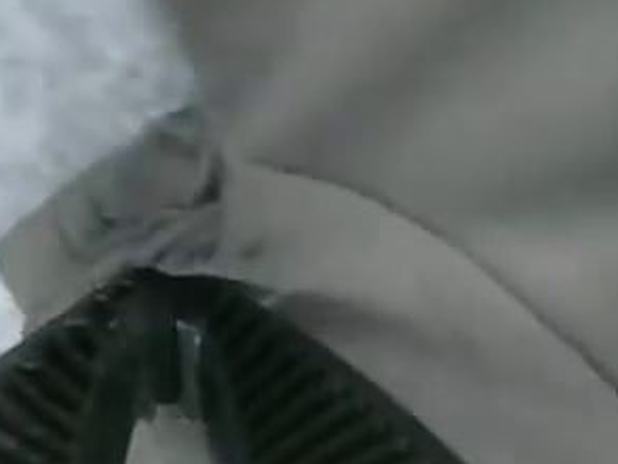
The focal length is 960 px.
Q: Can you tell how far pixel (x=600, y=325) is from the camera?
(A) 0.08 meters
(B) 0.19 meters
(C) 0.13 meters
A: C
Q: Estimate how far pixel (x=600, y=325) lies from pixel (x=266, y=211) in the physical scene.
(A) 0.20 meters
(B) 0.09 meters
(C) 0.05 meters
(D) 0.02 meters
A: C
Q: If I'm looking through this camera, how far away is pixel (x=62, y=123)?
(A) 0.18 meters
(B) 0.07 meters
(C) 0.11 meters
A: C
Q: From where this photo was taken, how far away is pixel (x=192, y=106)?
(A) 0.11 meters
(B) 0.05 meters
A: A
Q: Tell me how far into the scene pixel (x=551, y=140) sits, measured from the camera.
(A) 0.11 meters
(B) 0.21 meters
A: A
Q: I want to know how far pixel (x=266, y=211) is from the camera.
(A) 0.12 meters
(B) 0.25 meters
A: A
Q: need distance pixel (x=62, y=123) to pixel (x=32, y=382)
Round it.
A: 0.03 meters
